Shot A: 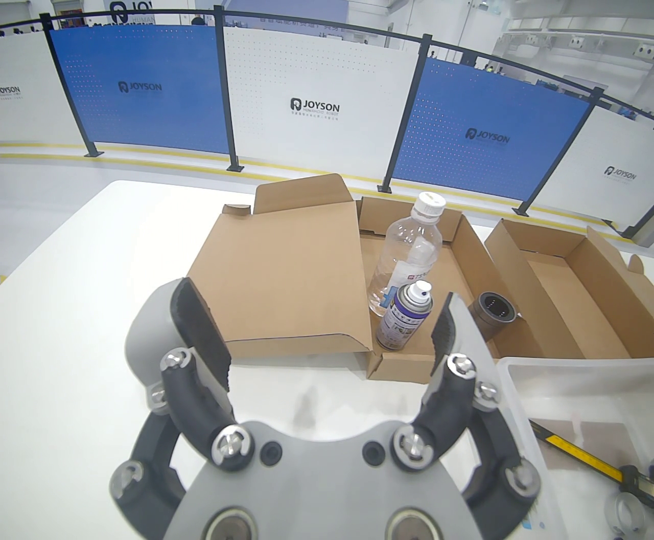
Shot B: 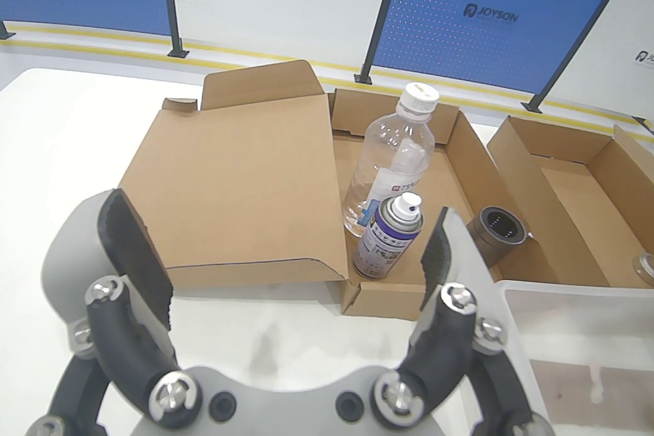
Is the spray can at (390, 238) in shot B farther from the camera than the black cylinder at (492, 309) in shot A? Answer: nope
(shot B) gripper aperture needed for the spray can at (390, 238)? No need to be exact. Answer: about 4 cm
